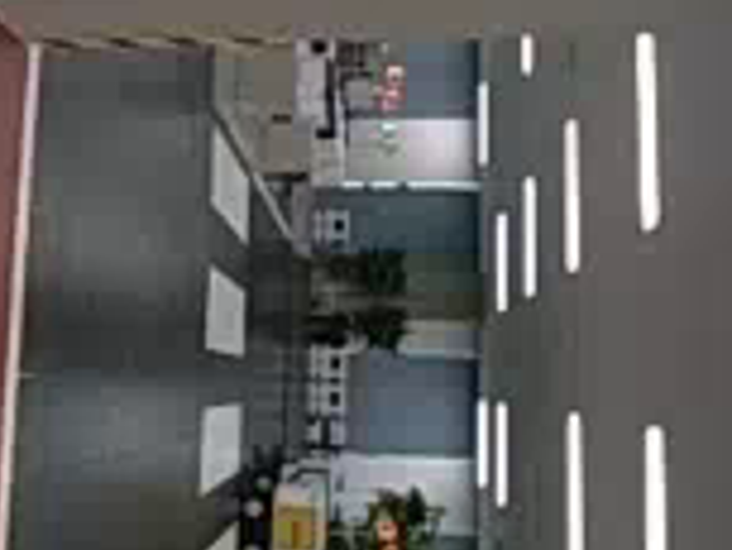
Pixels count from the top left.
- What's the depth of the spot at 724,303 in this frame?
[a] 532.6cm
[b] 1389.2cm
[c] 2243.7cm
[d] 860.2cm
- a
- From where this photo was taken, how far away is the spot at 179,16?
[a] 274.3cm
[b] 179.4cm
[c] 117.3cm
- a
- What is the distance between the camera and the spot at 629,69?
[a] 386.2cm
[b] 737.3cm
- b
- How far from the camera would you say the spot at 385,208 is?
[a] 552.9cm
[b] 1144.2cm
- b
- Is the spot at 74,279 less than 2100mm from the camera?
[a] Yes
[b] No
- b
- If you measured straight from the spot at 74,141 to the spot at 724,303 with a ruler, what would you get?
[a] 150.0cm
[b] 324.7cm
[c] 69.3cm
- b
